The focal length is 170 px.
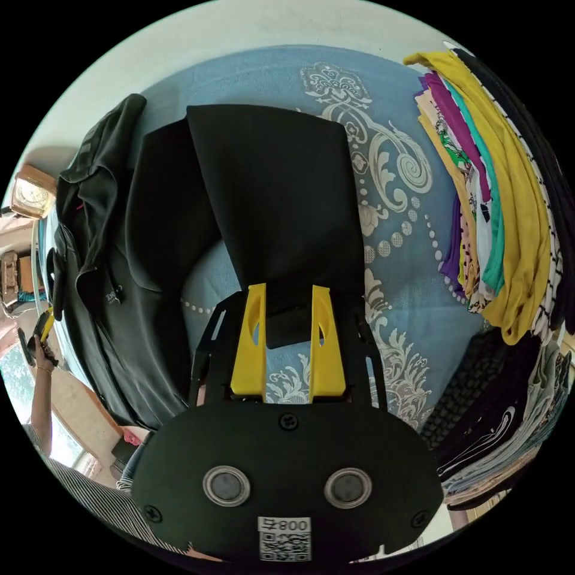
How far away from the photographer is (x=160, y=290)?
163mm

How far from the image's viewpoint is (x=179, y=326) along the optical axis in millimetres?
192

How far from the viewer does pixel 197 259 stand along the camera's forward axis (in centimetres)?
17.5

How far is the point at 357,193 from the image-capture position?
0.14 metres

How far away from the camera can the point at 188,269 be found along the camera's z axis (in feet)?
0.58

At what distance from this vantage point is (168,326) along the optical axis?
0.18 meters
